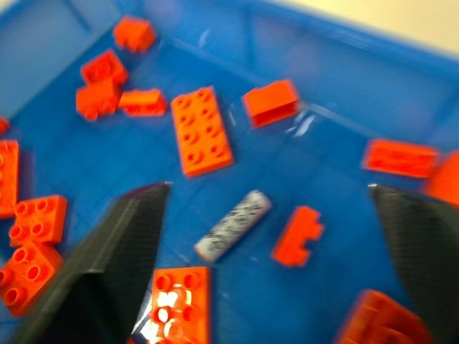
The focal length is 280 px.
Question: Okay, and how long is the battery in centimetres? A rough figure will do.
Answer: 5cm

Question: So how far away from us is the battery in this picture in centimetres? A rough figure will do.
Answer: 16cm

